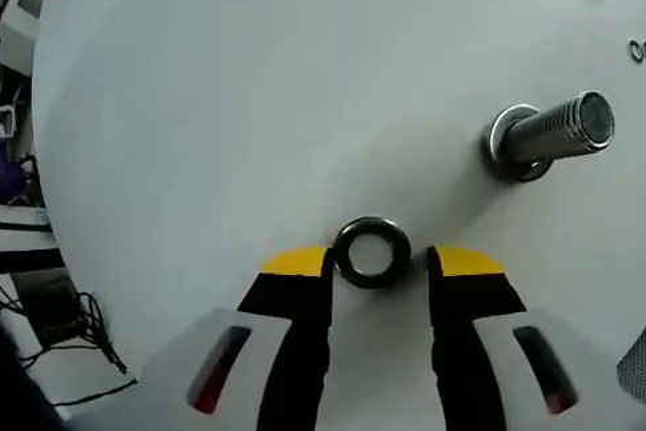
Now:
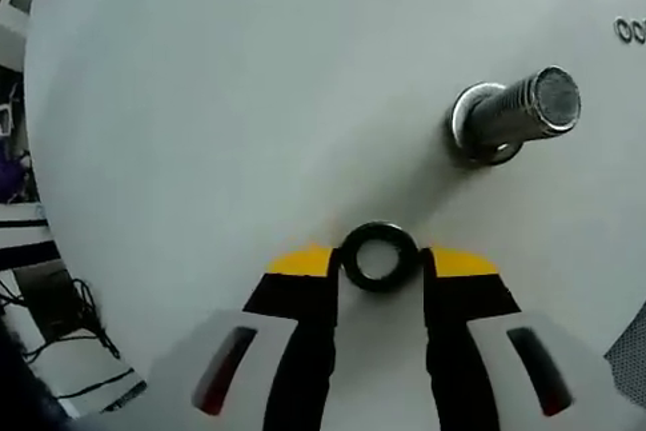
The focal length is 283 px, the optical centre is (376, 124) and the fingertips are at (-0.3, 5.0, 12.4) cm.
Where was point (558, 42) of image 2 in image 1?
[575, 63]
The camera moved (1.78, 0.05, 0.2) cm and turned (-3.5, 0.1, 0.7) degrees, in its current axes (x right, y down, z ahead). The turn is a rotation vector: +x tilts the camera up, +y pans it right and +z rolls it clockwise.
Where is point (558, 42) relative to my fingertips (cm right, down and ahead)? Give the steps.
Same point in image 1: (575, 63)
Lens distortion: too large to triangulate
Estimated depth ≈ 13.7 cm
Right of the camera ≈ 10.8 cm
Down from the camera ≈ -4.9 cm
Offset = (right, down, depth) − fingertips = (10.8, -4.9, 13.7) − (-0.3, 5.0, 12.4) = (11.1, -9.9, 1.3) cm
Would the fingertips close on that exact spot? no
